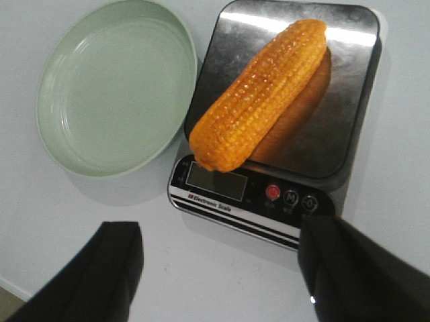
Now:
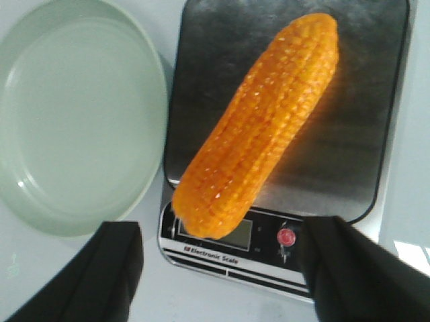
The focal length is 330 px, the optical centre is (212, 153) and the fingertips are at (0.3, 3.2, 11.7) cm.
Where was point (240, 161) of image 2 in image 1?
[246, 107]
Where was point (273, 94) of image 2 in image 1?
[276, 63]
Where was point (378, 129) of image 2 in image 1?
[352, 108]
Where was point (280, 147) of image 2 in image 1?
[277, 103]
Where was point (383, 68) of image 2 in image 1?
[358, 65]
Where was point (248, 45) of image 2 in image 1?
[262, 42]
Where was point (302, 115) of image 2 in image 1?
[295, 82]
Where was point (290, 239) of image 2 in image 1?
[276, 193]
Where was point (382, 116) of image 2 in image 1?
[355, 99]
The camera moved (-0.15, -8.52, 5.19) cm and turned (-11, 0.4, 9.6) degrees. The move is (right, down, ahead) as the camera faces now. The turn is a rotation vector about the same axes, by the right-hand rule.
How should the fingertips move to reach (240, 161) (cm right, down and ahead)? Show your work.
Match in image 1: (246, 107)
Lens distortion: small
Without the rotation = (246, 107) rotated by (11, -0.4, -9.6) degrees = (231, 35)
Shift in y = 35 − 161 = -126 px
Pixels from centre = 35 − 153 = -118 px
Depth = (focal length × move down − pixels from centre × move ahead) ÷ shift = (330 × (-8.52) − (-118) × 5.19) ÷ (-126) = (-2811.6 − (-612.42)) ÷ (-126) = -2199.18 ÷ (-126) = 17.5 cm
Right of the camera = (x − centre x) × depth ÷ focal length = (240 − 212) × 17.5 ÷ 330 = 1.5 cm
Down from the camera = (y − centre y) × depth ÷ focal length = (161 − 153) × 17.5 ÷ 330 = 0.4 cm
From the fingertips = (right, down, depth) − fingertips = (1.5, 0.4, 17.5) − (0.3, 3.2, 11.7) = (1.2, -2.8, 5.8) cm
Would the fingertips close on that exact spot? no
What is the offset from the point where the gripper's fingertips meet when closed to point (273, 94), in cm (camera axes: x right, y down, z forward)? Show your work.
Match in image 1: (276, 63)
Lens distortion: small
Without the rotation = (276, 63) rotated by (11, -0.4, -9.6) degrees = (256, -20)
Shift in y = -20 − 94 = -114 px
Pixels from centre = -20 − 153 = -173 px
Depth = (focal length × move down − pixels from centre × move ahead) ÷ shift = (330 × (-8.52) − (-173) × 5.19) ÷ (-114) = (-2811.6 − (-897.87)) ÷ (-114) = -1913.73 ÷ (-114) = 16.8 cm
Right of the camera = (x − centre x) × depth ÷ focal length = (273 − 212) × 16.8 ÷ 330 = 3.1 cm
Down from the camera = (y − centre y) × depth ÷ focal length = (94 − 153) × 16.8 ÷ 330 = -3.0 cm
From the fingertips = (right, down, depth) − fingertips = (3.1, -3.0, 16.8) − (0.3, 3.2, 11.7) = (2.8, -6.2, 5.1) cm
Would the fingertips close on that exact spot? no
